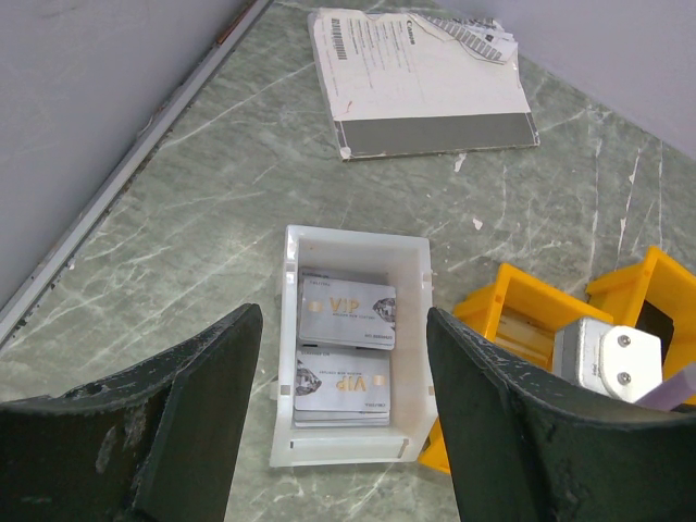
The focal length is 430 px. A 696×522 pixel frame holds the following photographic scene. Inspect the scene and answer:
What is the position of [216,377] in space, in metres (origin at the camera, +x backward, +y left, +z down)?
(-0.103, 0.032, 0.028)

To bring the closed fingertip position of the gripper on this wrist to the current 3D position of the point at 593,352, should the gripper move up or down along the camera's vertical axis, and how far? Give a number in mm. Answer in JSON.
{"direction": "down", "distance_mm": 27}

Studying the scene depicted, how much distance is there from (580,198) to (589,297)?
126 millimetres

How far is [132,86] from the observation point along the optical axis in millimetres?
384

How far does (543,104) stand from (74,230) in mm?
555

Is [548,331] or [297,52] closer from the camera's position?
[548,331]

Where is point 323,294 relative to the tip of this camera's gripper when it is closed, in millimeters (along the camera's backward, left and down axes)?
(-227, 22, 8)

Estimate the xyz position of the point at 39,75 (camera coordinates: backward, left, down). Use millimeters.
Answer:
(-284, 207, -127)

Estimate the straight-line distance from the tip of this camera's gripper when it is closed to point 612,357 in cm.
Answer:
15.1

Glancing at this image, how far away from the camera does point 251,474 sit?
34.5 cm

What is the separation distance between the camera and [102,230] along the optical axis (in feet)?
1.216

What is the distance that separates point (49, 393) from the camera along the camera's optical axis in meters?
0.327

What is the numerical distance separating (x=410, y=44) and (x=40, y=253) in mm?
446

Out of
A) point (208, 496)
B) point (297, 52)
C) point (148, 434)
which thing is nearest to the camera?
point (148, 434)

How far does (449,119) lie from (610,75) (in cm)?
24.4

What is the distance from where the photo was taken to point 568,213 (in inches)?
19.99

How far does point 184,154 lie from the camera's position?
40.9cm

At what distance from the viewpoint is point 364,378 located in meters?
0.382

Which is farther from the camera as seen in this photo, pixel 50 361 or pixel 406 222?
pixel 406 222

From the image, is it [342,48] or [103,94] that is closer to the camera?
[103,94]

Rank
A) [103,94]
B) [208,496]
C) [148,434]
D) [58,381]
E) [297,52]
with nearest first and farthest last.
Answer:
[148,434], [208,496], [58,381], [103,94], [297,52]

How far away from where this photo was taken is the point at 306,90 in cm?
46.4

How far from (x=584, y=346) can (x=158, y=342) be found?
1.032 feet

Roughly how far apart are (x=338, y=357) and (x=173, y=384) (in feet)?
1.013

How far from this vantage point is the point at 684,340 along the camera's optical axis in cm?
45.7

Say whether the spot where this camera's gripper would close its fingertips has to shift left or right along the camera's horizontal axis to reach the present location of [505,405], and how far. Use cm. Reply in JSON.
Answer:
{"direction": "right", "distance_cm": 2.7}

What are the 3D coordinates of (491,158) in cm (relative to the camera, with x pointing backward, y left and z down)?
(-50.2, -17.0, -12.5)
